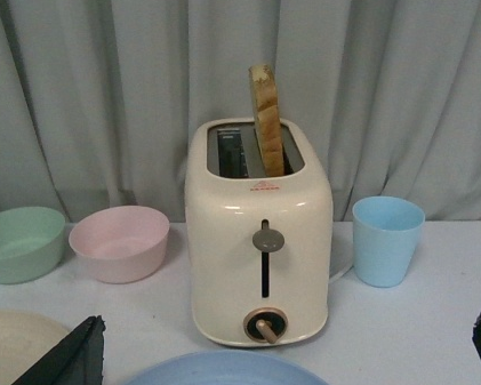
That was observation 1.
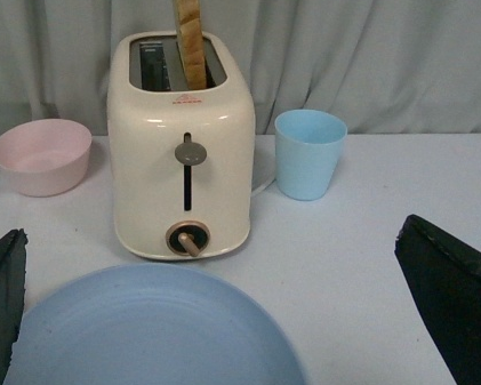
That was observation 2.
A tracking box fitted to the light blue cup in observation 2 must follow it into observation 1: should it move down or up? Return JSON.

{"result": "down"}

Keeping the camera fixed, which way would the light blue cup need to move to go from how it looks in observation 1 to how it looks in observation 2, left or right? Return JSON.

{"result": "left"}

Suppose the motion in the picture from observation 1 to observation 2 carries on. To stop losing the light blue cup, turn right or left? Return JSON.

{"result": "left"}

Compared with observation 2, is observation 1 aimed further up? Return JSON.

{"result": "yes"}

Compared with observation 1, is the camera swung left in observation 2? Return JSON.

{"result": "no"}

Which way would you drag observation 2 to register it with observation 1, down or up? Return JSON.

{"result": "down"}

